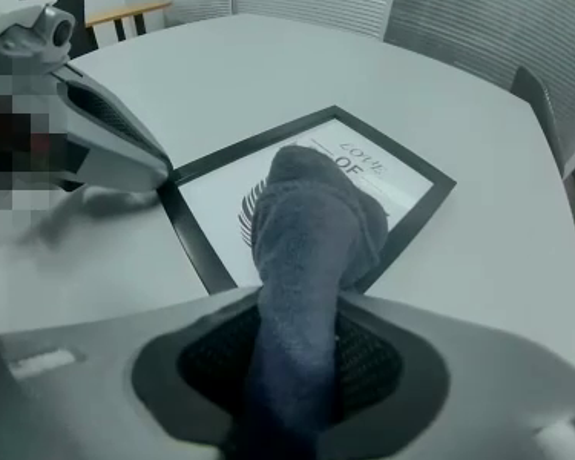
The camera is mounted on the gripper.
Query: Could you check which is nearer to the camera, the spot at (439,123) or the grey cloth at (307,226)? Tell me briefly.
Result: Closer: the grey cloth at (307,226)
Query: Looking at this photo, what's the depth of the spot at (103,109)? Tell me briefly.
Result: Depth: 123 mm.
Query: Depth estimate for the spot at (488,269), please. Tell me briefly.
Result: Around 148 mm.
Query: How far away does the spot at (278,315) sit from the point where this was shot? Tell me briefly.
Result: 86 mm, roughly.
